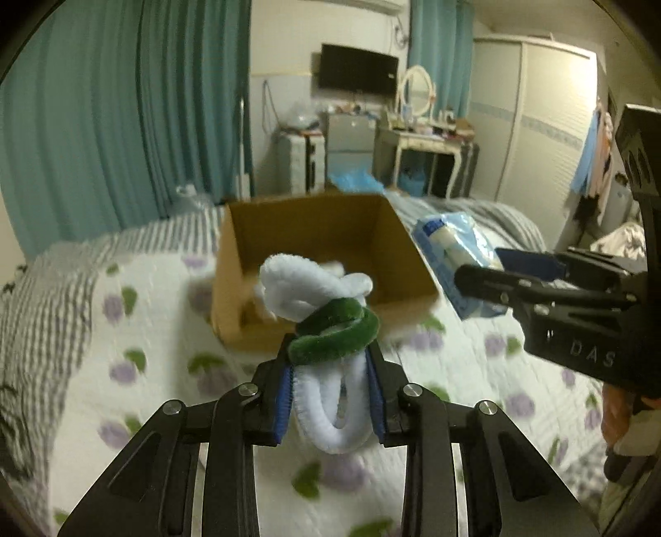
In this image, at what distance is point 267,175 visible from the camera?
197.0 centimetres

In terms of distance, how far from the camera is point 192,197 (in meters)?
1.299

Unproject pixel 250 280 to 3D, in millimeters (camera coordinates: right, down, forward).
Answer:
(-111, 3, 351)

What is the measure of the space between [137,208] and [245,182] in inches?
34.62

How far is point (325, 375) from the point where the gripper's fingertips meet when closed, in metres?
0.028

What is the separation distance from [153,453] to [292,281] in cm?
8.7

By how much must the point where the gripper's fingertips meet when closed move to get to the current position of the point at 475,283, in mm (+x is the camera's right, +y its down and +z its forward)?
(93, -31, 11)

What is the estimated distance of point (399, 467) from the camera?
19.8 cm

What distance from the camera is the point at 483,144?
1.971 m

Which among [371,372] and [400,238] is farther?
[400,238]

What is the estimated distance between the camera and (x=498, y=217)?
0.461m

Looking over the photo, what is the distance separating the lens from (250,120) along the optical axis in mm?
1650

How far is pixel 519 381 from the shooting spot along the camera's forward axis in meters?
0.259

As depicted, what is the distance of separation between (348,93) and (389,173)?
78.6 cm

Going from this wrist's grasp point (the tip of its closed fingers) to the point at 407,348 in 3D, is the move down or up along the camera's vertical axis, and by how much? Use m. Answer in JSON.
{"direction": "down", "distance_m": 0.055}

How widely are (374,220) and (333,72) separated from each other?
191.8 centimetres

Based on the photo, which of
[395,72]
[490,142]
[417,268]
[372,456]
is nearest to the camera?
[372,456]

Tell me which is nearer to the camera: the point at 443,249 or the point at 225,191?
the point at 443,249

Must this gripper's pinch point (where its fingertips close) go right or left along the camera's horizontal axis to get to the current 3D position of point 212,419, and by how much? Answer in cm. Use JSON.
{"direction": "left", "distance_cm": 3.7}

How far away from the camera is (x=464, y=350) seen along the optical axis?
30.2 centimetres

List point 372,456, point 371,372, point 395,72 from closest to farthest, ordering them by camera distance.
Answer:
point 371,372 < point 372,456 < point 395,72

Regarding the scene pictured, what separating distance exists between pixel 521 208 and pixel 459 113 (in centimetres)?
117.5

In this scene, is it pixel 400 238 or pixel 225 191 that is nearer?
pixel 400 238

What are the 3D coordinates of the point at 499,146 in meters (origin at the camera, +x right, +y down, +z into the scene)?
(1.645, -1.269, 1.802)

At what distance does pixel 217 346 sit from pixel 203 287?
9.1cm

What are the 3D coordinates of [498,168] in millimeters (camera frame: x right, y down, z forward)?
(1648, -1061, 1899)

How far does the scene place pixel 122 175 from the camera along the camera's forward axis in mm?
1104
